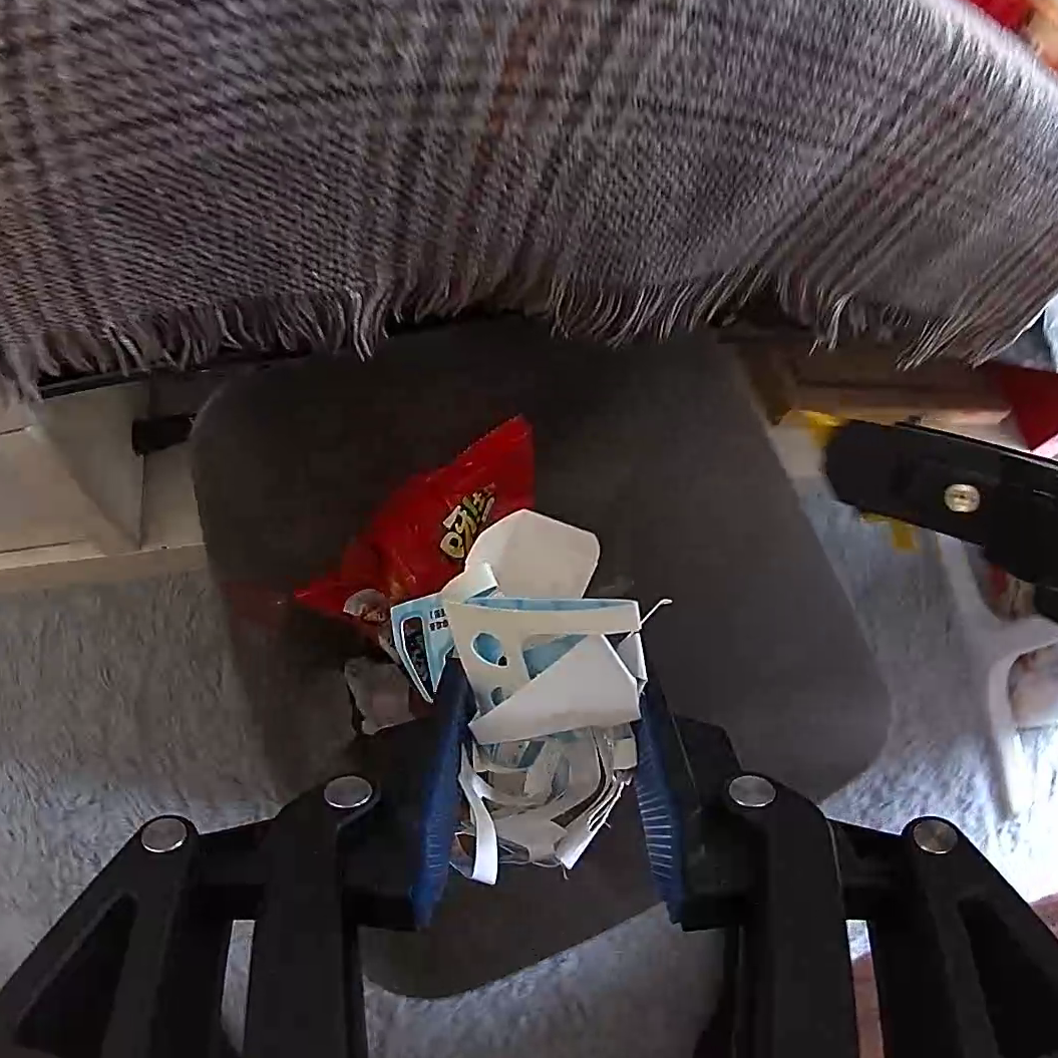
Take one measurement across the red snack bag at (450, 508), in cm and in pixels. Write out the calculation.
Actual size ≈ 12.6 cm
Edges: (330, 619), (533, 434)
Size in the image = sqrt((533 - 330)^2 + (619 - 434)^2) = 275 px
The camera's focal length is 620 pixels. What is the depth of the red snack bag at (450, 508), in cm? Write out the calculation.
Distance = focal length * actual size / size in the image = 620 * 12.6 / 275 = 28.4 cm
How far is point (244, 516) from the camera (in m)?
0.159
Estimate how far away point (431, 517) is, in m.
0.268
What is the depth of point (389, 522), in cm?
27.2
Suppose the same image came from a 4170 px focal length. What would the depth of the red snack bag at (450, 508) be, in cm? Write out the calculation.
Distance = focal length * actual size / size in the image = 4170 * 12.6 / 275 = 191.1 cm
